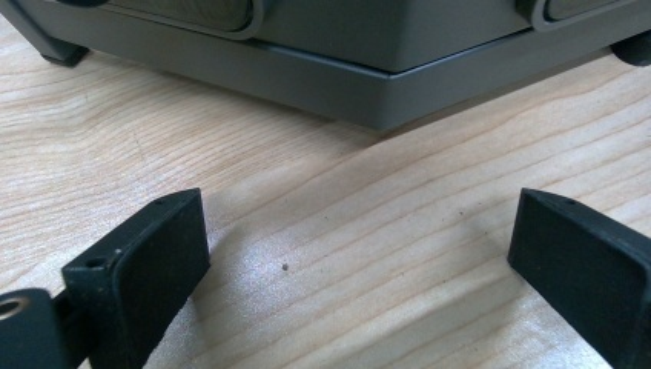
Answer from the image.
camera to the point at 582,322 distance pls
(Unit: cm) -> 7.9
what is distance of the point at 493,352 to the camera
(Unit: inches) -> 4.8
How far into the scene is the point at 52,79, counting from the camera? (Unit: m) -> 0.168
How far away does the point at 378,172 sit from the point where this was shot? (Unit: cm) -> 15.3
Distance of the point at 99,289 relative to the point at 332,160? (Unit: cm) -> 10.4
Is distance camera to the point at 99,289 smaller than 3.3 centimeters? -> No
